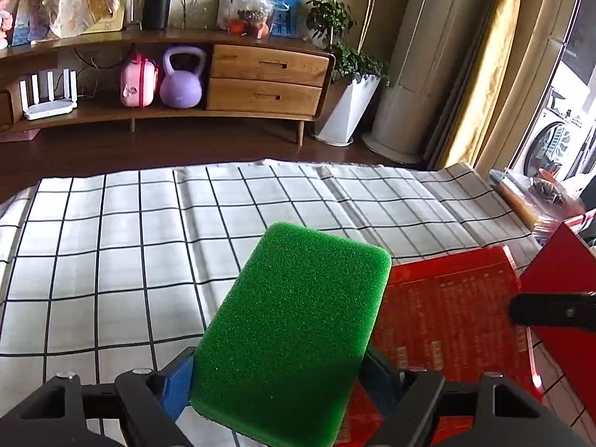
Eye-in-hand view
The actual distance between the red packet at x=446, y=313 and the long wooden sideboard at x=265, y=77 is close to one hundred thirty-nine centimetres.
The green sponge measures six centimetres across.
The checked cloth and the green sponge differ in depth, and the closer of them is the green sponge.
